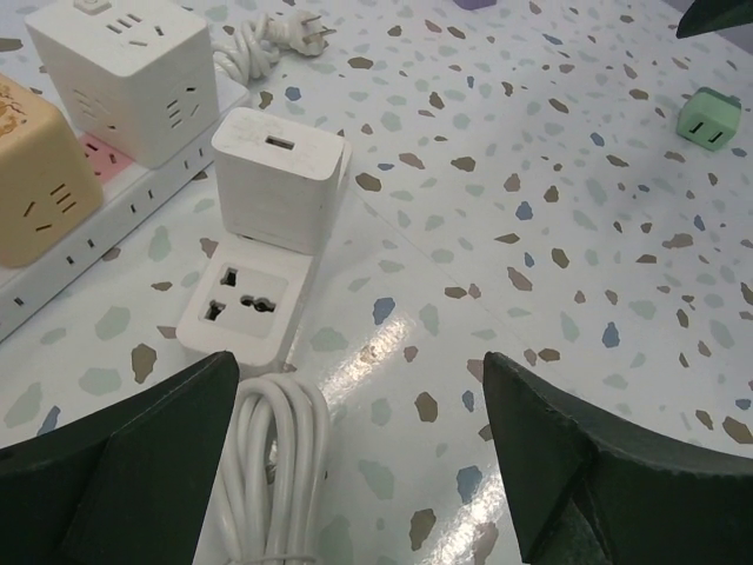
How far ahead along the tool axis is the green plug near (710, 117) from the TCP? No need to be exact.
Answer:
About 0.29m
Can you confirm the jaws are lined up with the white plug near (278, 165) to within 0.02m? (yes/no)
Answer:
No
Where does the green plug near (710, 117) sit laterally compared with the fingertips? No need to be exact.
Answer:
Right 0.29m
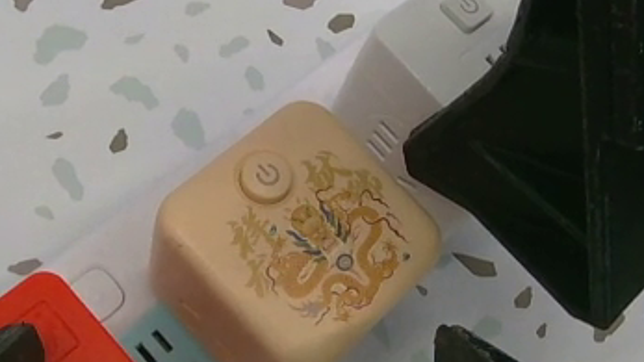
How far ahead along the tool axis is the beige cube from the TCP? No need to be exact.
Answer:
About 0.03m
